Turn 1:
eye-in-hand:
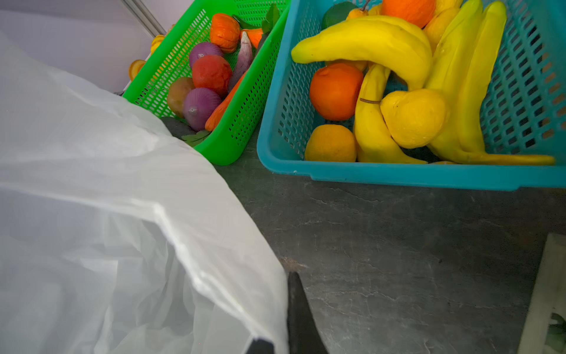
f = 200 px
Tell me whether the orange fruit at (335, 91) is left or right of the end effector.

Right

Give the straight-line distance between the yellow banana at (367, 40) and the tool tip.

~21.3 cm

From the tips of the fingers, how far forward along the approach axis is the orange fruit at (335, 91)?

~20.7 cm

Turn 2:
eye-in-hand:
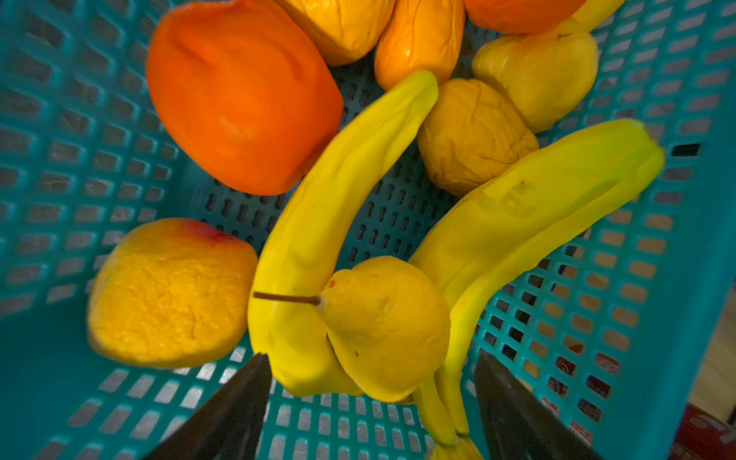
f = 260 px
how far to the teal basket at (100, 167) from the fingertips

~12.8 cm

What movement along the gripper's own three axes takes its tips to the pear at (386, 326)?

0.7 cm right, 1.2 cm up and 0.7 cm forward

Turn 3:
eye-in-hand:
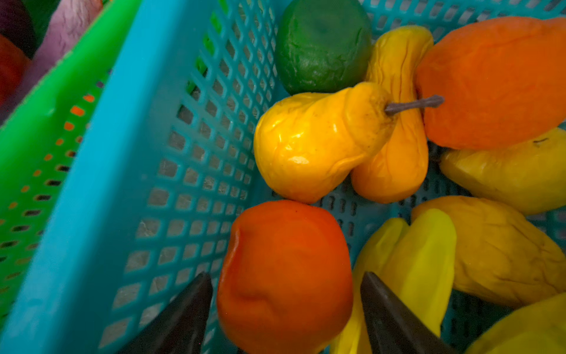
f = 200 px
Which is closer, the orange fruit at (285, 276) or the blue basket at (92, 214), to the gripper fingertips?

The orange fruit

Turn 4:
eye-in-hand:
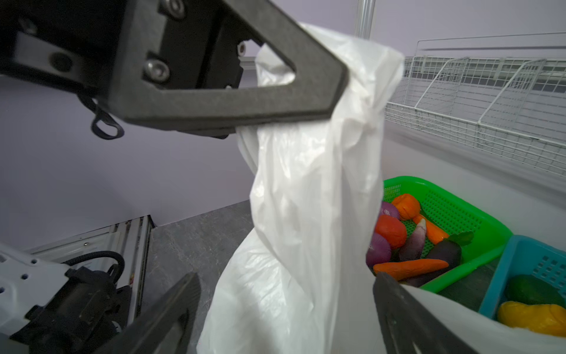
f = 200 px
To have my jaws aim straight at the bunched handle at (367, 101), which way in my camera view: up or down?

Up

